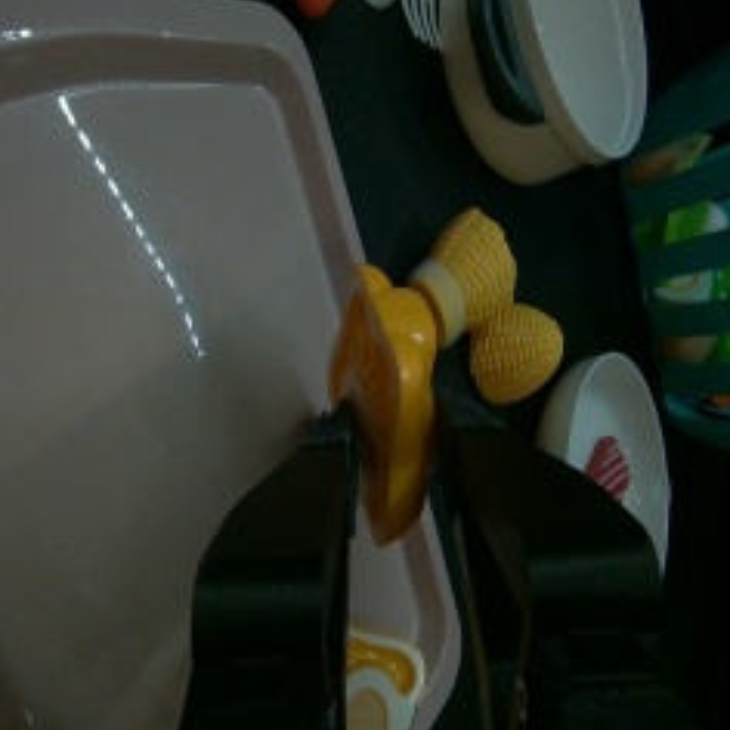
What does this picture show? A black gripper holds a yellow-orange toy-like piece beside a large pale pink tray, with toy food and dishes on a dark surface.
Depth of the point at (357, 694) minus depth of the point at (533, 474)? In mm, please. 66 mm farther.
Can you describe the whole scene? A large pale pinkish tray fills the left side of a dimly lit scene, and a black gripper reaches in from the bottom holding a yellow-orange object. To the right, yellow corn-like toy pieces, a white bowl with a red striped piece in it, and a pale pot with a dark handle sit on a dark surface. A green slatted basket with colorful items inside is at the right edge.
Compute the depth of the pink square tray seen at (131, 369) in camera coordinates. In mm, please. Close to 145 mm.
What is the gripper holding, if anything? It is holding a shiny yellow-orange object that looks like a plastic toy.
